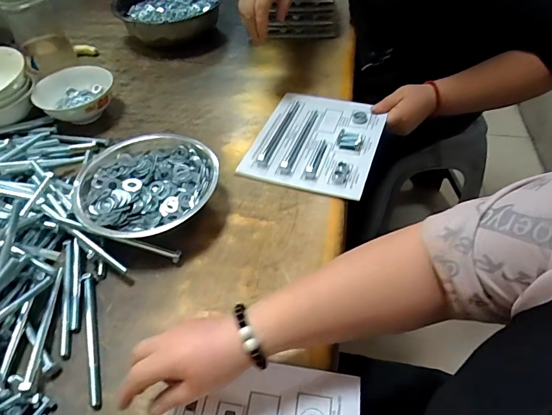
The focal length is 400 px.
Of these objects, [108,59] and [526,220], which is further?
[108,59]

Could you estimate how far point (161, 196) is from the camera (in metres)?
0.54

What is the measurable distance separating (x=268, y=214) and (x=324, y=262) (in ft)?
0.36

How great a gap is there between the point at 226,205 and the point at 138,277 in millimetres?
151

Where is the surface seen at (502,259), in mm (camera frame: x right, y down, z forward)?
(151, 35, 269)

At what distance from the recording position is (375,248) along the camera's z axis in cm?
35.3

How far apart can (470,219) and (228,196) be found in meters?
0.35

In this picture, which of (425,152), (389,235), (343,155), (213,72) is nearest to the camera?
(389,235)

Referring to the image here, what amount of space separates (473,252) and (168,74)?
697 millimetres

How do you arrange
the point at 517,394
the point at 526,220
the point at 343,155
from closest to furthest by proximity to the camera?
1. the point at 517,394
2. the point at 526,220
3. the point at 343,155

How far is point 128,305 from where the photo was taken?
47.0 cm

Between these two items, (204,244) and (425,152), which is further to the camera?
(425,152)

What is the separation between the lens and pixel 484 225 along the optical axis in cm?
28.8

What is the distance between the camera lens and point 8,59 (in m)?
0.69

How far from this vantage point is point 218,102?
74.5cm

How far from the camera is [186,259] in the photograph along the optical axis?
1.654ft

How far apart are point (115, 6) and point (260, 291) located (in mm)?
765

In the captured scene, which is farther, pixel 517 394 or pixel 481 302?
pixel 481 302

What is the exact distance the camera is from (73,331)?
1.465 feet

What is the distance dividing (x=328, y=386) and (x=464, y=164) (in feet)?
2.83

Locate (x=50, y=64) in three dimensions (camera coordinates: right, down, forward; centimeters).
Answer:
(-42.0, -26.6, 74.9)

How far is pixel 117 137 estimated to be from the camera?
68.0cm

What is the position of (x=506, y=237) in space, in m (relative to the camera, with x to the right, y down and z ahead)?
(0.152, 0.020, 0.266)
